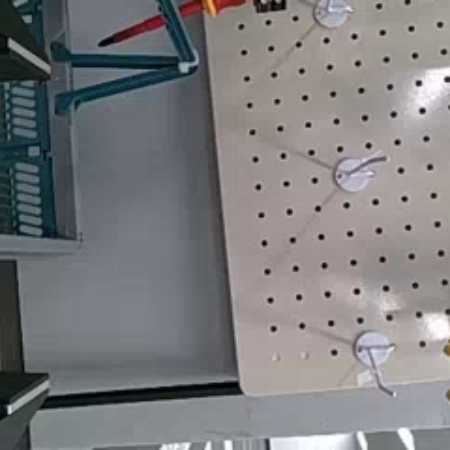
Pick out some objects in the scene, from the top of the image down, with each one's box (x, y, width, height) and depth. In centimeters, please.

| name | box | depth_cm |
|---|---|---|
| white hook | [334, 150, 54, 43] | 40.9 |
| white hook | [354, 332, 44, 66] | 39.9 |

